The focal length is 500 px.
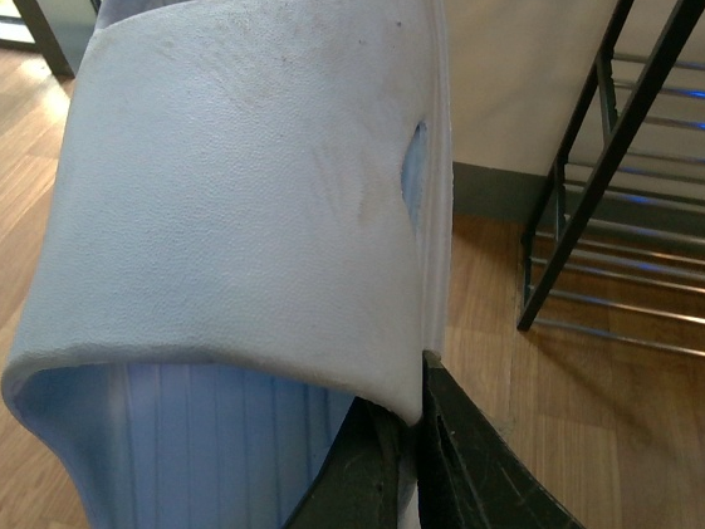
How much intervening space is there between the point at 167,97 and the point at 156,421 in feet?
0.26

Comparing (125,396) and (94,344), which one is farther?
(125,396)

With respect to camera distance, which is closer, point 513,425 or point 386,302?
point 386,302

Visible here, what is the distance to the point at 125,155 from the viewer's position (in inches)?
3.14

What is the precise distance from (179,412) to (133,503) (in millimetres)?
22

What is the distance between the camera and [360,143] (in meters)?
0.08

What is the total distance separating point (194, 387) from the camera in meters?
0.12

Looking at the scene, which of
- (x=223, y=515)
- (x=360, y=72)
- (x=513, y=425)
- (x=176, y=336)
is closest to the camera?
(x=176, y=336)

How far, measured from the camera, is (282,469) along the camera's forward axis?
0.12 meters

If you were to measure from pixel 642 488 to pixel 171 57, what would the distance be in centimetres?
71.3

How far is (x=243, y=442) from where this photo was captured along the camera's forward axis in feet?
0.40

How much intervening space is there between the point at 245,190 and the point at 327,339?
0.083 ft

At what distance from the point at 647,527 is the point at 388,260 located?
2.213ft

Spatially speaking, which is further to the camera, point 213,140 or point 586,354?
point 586,354

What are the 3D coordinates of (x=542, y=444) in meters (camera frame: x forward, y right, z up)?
(0.632, 0.241, -0.228)

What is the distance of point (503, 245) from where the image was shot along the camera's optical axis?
81.7cm

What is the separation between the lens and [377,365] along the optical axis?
0.07 meters

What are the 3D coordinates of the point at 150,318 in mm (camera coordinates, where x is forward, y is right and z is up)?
(66, -27, -7)

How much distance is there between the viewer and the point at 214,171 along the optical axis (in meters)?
0.08

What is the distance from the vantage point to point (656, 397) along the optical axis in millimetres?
667

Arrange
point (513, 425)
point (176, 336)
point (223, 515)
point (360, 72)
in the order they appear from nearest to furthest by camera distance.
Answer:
point (176, 336), point (360, 72), point (223, 515), point (513, 425)

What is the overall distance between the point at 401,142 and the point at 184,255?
0.147ft

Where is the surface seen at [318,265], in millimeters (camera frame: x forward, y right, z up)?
(72, -5, 0)
